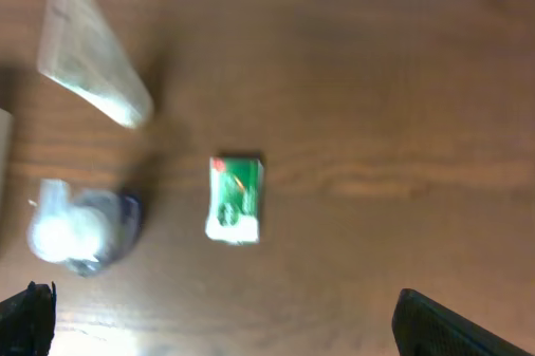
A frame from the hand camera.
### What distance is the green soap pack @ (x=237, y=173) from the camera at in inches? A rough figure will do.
about 15 inches

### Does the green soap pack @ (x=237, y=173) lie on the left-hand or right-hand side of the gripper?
right

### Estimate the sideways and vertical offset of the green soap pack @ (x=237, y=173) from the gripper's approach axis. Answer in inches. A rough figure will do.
1 inch to the right, then 3 inches down

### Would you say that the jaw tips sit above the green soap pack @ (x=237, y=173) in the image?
no

